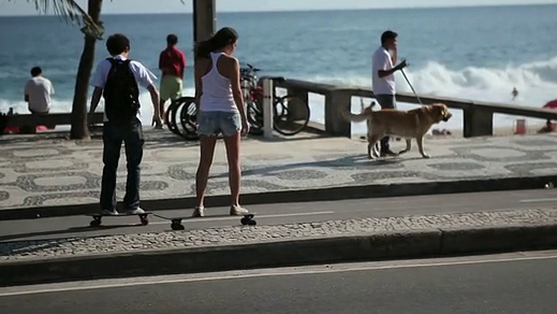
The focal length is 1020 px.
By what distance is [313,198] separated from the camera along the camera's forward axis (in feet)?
38.8

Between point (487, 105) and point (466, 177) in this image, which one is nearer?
point (466, 177)

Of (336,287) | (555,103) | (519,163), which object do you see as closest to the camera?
(336,287)

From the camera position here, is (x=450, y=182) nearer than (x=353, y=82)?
Yes

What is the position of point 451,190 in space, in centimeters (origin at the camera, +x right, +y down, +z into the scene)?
(207, 40, 1220)

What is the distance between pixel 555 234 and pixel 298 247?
227 cm

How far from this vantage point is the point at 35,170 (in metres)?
13.7

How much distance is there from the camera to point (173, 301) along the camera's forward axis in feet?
23.6

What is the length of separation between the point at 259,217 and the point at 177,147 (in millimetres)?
5821

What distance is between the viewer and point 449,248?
28.2ft

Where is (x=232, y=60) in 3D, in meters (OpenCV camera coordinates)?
(-0.43, -0.90, 9.58)

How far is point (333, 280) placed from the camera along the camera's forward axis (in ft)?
25.3

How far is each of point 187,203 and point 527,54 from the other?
69.4 m

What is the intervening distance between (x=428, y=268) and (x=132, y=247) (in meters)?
2.40

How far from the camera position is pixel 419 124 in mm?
14078

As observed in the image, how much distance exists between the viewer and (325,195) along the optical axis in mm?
11856

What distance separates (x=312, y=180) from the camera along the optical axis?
12433mm

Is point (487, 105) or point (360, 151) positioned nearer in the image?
point (360, 151)

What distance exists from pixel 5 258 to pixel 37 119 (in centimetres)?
1170

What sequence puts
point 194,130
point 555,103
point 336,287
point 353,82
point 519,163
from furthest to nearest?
point 353,82, point 555,103, point 194,130, point 519,163, point 336,287

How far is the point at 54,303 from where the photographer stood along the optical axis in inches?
284

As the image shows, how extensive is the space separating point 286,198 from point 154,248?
145 inches

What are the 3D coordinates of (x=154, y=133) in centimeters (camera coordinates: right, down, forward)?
(-227, -42, 1859)
